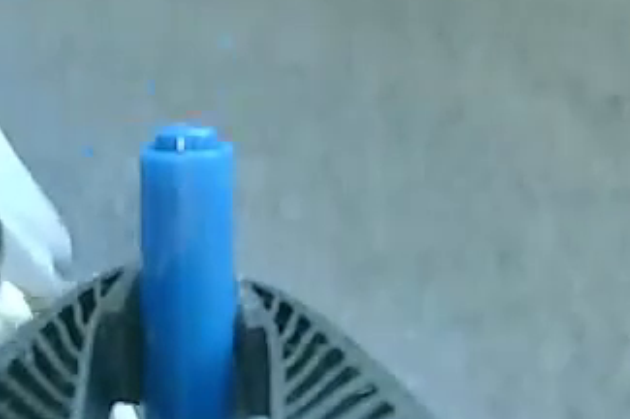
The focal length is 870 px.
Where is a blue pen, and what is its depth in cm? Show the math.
Pixel: (189, 290)
Opposite edges: (144, 358), (233, 358)
Apparent size = 233 − 144 = 89 px
Real size ≈ 1.2 cm
Distance = focal length × real size / apparent size = 870 × 1.2 / 89 = 11.7 cm
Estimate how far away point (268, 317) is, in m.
0.120
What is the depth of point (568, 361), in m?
0.250
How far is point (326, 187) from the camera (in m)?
0.288
